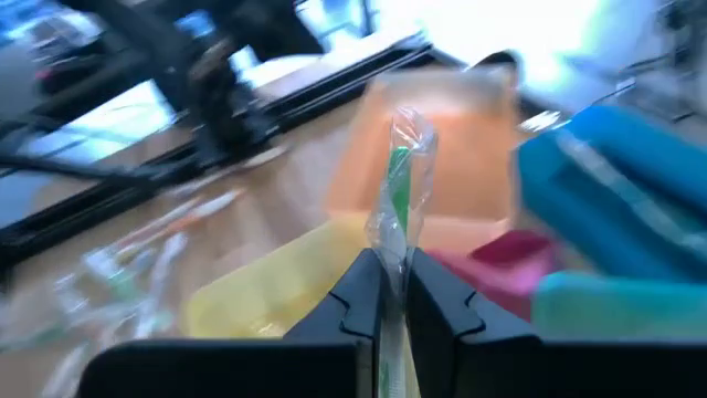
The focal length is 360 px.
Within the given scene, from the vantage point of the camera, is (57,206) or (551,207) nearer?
(551,207)

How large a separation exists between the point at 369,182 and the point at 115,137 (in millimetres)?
539

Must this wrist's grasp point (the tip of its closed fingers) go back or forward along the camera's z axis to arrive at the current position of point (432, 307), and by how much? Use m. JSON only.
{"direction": "back", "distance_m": 0.037}

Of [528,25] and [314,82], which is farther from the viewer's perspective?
[528,25]

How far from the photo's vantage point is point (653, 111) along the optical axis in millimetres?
1555

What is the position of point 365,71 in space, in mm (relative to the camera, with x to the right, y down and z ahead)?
(7, -225, 632)

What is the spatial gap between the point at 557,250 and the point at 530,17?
2.526 meters

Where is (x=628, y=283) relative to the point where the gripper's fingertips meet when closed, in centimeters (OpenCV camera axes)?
(18.3, 4.3, 14.8)

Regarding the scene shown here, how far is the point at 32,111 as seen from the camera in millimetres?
701

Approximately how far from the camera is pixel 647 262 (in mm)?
307

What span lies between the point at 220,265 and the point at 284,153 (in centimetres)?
19.6

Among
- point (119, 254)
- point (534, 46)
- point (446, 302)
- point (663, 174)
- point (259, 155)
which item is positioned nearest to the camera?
point (446, 302)

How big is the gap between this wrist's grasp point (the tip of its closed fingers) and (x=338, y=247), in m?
0.264

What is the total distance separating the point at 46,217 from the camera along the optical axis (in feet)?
1.759

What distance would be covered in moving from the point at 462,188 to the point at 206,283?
32.3cm

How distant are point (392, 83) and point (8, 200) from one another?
66.2 centimetres

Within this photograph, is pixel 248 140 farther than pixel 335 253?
Yes

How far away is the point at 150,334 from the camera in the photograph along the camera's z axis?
0.374 m

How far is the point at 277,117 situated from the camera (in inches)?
22.80

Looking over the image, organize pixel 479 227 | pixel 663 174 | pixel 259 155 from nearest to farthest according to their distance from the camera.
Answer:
1. pixel 479 227
2. pixel 663 174
3. pixel 259 155

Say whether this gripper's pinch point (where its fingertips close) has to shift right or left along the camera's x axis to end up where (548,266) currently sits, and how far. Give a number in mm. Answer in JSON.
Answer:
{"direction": "right", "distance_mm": 153}

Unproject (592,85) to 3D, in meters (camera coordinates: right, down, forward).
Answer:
(1.140, -0.558, 1.750)

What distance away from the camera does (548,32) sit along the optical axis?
216.2cm

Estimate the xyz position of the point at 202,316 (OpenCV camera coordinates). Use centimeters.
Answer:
(-14.9, 11.0, 33.5)

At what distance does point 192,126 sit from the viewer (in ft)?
2.083

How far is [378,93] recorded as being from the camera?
1.675ft

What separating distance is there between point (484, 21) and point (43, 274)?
2.605 meters
